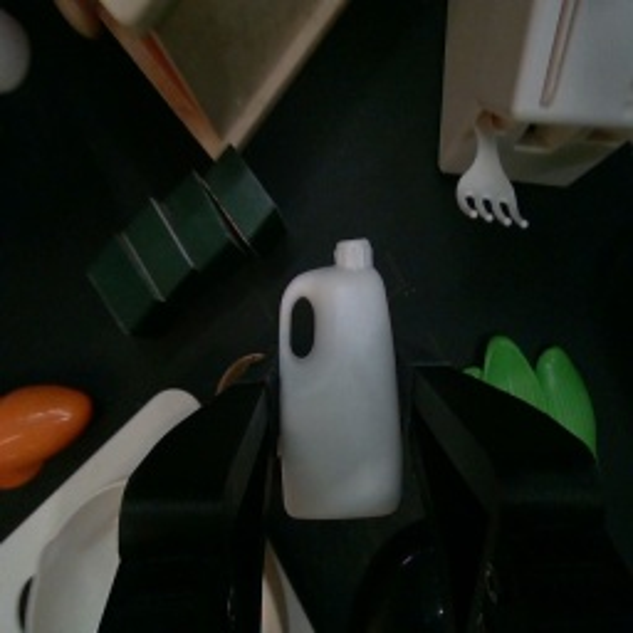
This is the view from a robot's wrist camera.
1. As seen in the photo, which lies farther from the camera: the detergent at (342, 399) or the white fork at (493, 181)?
the white fork
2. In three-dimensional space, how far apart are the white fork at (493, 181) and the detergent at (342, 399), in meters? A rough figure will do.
0.09 m
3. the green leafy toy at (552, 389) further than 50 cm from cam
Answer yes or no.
no
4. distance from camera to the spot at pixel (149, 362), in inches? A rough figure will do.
9 in
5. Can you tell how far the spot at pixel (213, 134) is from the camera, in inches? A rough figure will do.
9 in
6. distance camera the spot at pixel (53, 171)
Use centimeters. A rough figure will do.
24 cm
